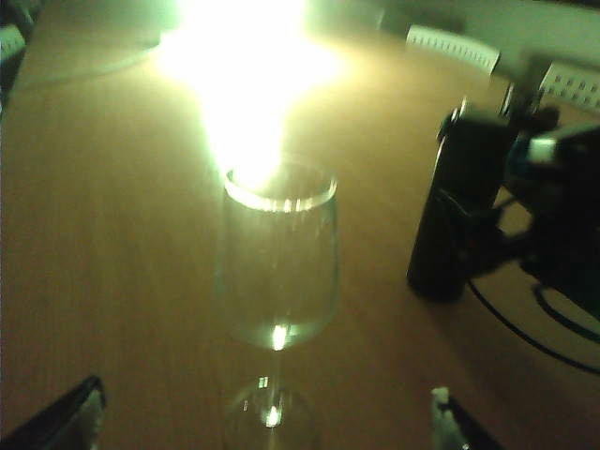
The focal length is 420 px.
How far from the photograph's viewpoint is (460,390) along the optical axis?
0.379 meters

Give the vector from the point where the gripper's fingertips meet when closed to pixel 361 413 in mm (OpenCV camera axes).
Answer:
(54, 118, 260)

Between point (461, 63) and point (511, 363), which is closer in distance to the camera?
point (511, 363)

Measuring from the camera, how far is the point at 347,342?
416 millimetres

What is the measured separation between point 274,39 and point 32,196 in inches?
46.03

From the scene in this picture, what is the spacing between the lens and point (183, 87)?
1021mm

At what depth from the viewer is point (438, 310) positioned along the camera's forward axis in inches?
18.12

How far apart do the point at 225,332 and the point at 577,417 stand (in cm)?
32.1

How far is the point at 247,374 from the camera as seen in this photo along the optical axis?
378 mm

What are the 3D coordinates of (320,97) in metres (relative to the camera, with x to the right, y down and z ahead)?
(0.030, -0.315, 1.040)

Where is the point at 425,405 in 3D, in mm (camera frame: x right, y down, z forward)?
(100, 153, 364)

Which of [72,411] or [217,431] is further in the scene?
[217,431]

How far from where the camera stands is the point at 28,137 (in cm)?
73.9

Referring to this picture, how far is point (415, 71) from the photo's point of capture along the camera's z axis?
1.312 m

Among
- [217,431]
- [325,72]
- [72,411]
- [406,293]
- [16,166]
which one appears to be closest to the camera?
[72,411]

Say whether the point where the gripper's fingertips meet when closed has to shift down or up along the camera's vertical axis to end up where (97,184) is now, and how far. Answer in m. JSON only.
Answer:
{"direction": "up", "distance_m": 0.100}

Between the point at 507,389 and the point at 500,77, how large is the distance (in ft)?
3.972

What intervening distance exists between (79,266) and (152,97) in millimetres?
582

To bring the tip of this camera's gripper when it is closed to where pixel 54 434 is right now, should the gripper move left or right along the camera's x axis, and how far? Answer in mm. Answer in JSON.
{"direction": "left", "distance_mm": 37}

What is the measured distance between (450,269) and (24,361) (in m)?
0.407

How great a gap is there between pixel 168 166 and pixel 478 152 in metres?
0.496

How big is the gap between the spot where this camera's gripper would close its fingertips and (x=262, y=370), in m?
0.304

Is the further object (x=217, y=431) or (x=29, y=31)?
(x=29, y=31)

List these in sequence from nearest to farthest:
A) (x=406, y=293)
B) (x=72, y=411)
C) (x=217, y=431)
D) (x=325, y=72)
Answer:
(x=72, y=411) → (x=217, y=431) → (x=406, y=293) → (x=325, y=72)

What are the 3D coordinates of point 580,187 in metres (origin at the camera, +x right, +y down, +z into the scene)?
(0.193, -0.028, 0.303)

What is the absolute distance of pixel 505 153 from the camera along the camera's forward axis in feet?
1.168

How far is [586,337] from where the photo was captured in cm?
44.1
